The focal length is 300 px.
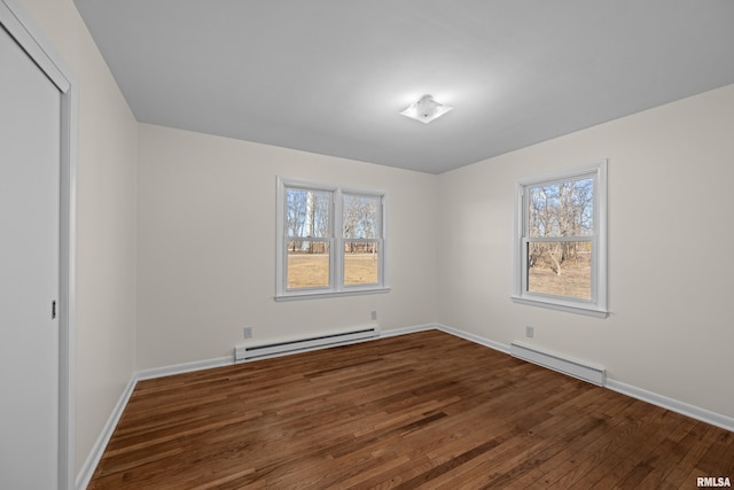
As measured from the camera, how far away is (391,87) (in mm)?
2396

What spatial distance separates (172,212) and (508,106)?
136 inches

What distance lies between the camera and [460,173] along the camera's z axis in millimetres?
4660

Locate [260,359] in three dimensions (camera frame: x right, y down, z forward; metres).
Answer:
(-1.24, 1.34, 3.54)

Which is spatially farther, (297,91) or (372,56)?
(297,91)

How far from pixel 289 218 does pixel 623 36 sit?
11.3ft

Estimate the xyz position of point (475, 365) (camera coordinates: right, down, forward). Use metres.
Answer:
(1.24, 1.38, 3.47)

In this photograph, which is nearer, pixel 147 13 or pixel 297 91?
pixel 147 13

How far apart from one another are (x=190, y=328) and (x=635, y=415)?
4.18 m

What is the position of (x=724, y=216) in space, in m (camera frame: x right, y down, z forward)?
(2.73, -0.22, 2.31)

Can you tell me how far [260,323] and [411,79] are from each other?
3.03 metres

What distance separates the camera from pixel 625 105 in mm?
2625

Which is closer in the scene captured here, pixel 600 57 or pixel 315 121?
pixel 600 57

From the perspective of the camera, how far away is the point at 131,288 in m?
2.89

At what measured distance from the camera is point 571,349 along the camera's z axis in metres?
3.24

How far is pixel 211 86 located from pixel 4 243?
5.87ft

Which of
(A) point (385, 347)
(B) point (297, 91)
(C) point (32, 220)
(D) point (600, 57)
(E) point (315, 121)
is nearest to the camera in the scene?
(C) point (32, 220)

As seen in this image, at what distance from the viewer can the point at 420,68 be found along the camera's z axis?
7.01ft

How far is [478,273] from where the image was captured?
14.2 ft

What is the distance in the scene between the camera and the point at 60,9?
4.74 ft

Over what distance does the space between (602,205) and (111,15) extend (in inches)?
160

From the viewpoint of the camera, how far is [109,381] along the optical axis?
2182mm

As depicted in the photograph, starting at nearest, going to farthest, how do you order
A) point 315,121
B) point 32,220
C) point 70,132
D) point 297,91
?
point 32,220 < point 70,132 < point 297,91 < point 315,121
